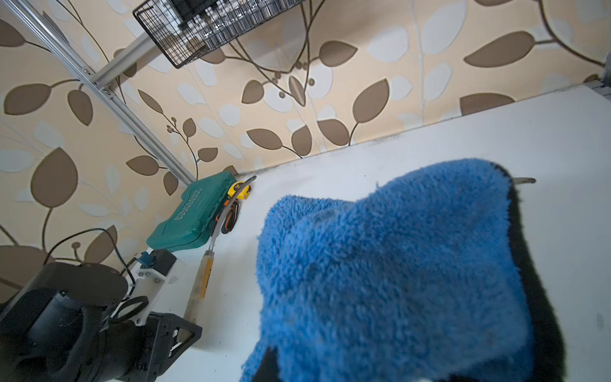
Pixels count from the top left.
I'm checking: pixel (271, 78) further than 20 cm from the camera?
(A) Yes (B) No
(A) Yes

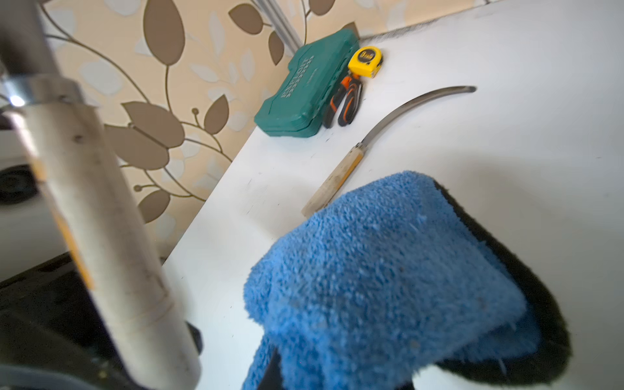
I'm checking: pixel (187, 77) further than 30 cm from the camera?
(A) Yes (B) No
(A) Yes

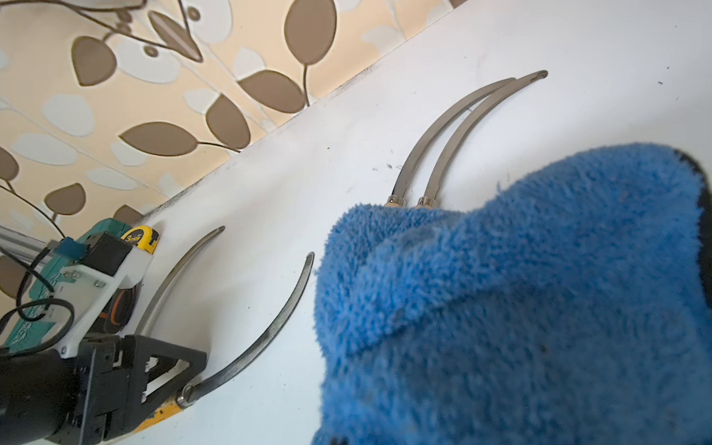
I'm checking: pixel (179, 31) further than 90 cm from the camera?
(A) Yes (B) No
(B) No

